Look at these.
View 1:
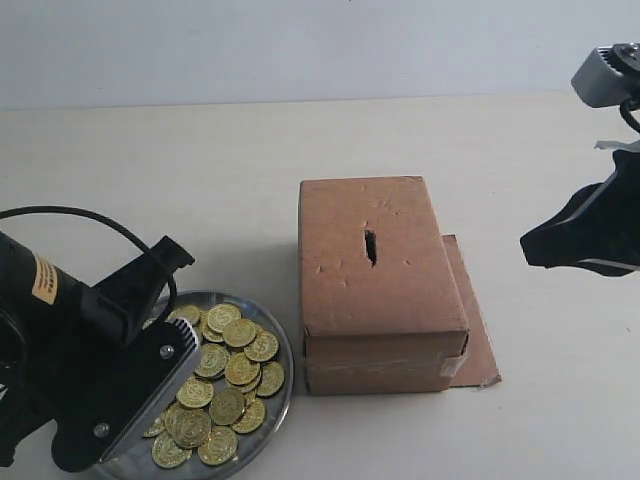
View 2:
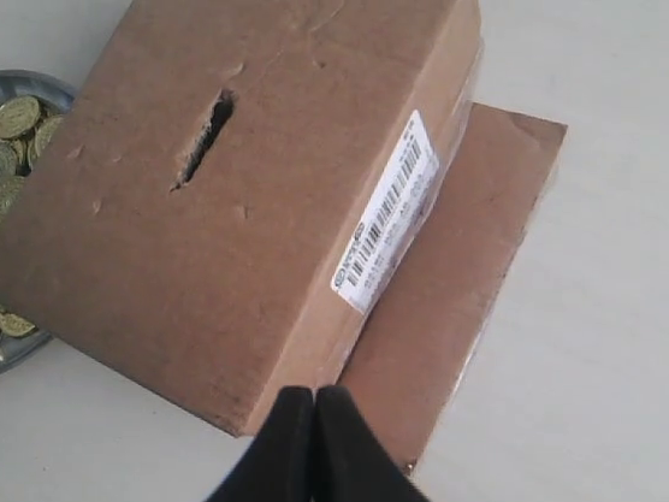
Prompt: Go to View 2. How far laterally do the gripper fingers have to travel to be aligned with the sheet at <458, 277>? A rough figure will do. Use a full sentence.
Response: To be in line with the sheet at <458, 277>, the fingertips should slide 0.08 metres to the right.

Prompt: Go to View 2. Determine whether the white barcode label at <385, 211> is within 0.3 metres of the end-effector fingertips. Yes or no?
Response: Yes.

